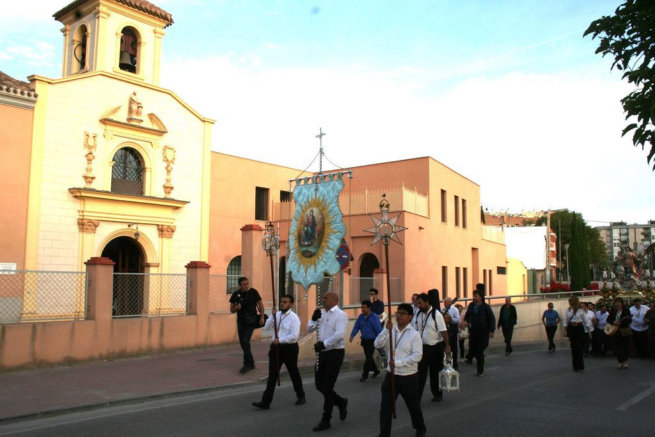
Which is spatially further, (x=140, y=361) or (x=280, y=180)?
(x=280, y=180)

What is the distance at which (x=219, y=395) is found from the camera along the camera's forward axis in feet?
34.6

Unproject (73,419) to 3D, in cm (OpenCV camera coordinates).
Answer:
(-366, 290, 861)

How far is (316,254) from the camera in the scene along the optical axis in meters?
14.4

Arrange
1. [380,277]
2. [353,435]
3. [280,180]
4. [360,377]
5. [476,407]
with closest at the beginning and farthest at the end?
[353,435], [476,407], [360,377], [380,277], [280,180]

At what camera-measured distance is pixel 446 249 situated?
30.4 meters

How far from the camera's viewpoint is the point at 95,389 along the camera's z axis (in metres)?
10.5

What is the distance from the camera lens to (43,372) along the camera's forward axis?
12172 millimetres

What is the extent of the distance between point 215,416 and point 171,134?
55.6ft

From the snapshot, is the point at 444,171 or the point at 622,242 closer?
the point at 444,171

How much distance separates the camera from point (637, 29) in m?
6.68

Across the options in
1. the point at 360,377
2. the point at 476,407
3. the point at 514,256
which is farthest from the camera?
the point at 514,256

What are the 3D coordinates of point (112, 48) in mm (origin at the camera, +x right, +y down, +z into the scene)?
(-8019, -6315, 22219)

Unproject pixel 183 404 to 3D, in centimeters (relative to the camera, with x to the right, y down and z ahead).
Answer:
(-232, 300, 962)

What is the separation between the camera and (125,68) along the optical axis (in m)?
23.1

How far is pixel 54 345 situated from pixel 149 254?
10227 mm

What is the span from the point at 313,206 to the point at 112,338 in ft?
18.5

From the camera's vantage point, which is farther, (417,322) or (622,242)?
(622,242)

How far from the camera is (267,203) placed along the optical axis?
29.2m

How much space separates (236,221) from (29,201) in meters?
9.84

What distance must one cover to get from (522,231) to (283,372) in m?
62.1

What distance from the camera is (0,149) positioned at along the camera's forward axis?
1861 centimetres

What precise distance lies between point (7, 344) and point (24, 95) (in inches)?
408
